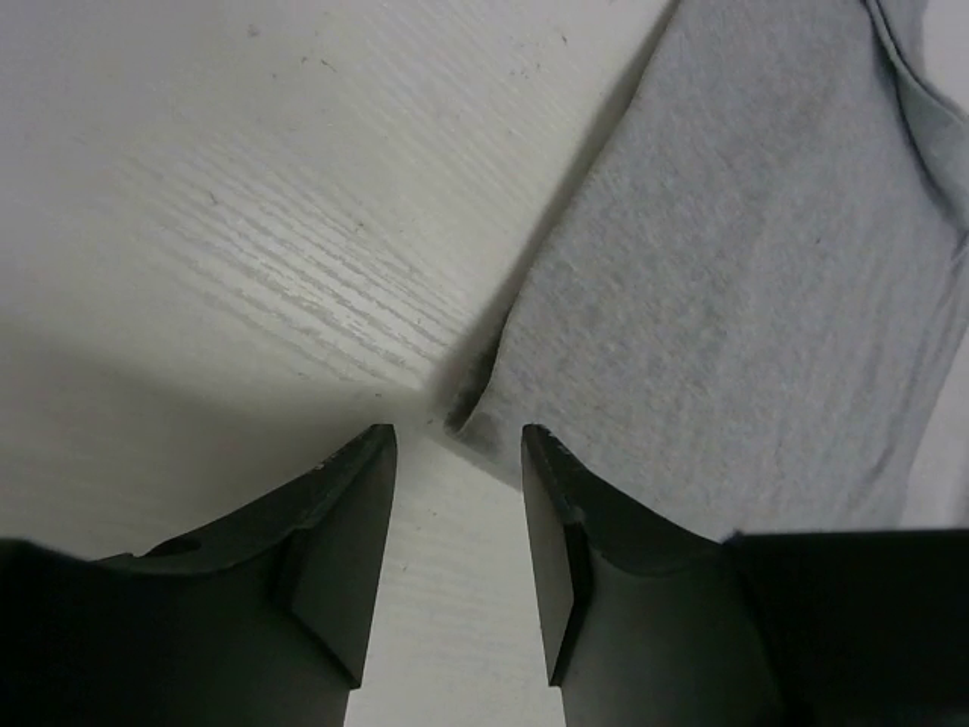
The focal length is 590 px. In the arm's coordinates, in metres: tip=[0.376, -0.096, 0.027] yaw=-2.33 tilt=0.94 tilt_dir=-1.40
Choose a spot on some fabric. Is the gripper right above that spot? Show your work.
Fabric: pixel (735, 329)
Spot straight below the gripper: (424, 426)
Gap right in the image ≈ 0.150 m
Gap up in the image ≈ 0.017 m
Image right, in the arm's axes = (cos(yaw), sin(yaw)) = (cos(-2.33), sin(-2.33)) = (-0.688, -0.725)
Image up, in the arm's axes = (-sin(yaw), cos(yaw)) = (0.725, -0.688)
Move = gap right × image right + gap up × image up = 0.150 × (-0.688, -0.725) + 0.017 × (0.725, -0.688) = (-0.091, -0.120) m
Goal = tip + move = (0.376, -0.096) + (-0.091, -0.120) = (0.285, -0.216) m
Length of the move = √((-0.091)² + (-0.120)²) = 0.151 m
Lined up (within 0.02 m)? 0.151 ≥ 0.02, so no
